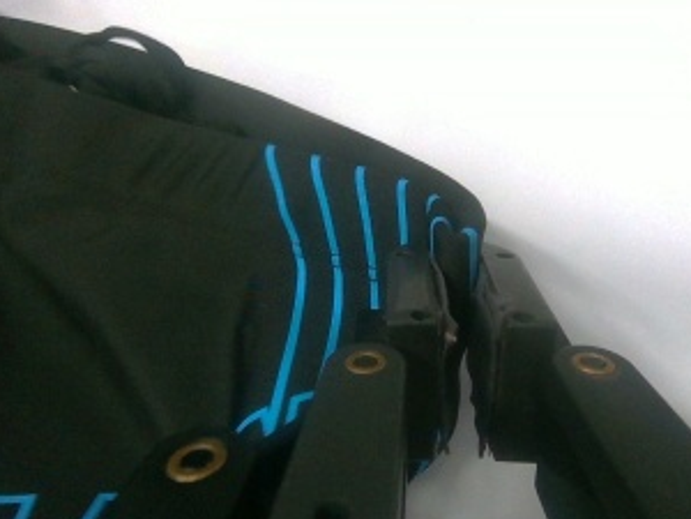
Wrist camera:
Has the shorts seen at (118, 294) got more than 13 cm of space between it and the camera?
Yes.
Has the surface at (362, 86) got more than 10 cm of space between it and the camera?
Yes.
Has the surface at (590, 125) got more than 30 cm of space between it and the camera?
No.
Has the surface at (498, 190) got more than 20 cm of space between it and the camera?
No.
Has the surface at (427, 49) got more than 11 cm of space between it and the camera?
Yes.
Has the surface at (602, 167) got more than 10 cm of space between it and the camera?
Yes.
